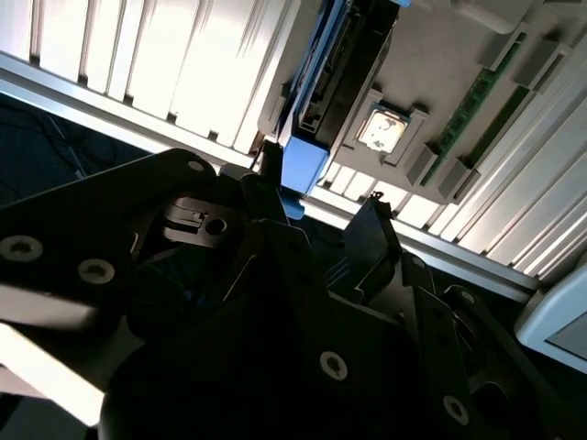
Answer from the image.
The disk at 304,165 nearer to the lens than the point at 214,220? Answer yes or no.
no
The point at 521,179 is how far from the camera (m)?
The point at 521,179 sits about 0.352m away.
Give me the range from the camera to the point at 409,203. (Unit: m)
The point at 409,203 sits about 0.370m away.
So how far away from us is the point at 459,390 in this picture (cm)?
It's about 7.3cm away.
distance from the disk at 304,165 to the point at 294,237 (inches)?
The distance is about 3.6in.
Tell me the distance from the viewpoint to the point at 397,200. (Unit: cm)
The depth is 36.9cm.
